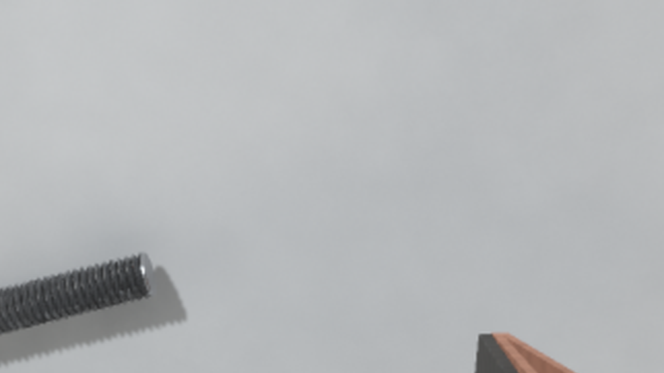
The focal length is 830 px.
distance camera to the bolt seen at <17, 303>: 19.8 cm
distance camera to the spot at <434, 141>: 21.2 cm
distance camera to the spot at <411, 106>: 20.8 cm
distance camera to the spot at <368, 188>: 21.3 cm
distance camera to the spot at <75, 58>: 19.5 cm
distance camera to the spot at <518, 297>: 22.7 cm
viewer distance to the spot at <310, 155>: 20.9 cm
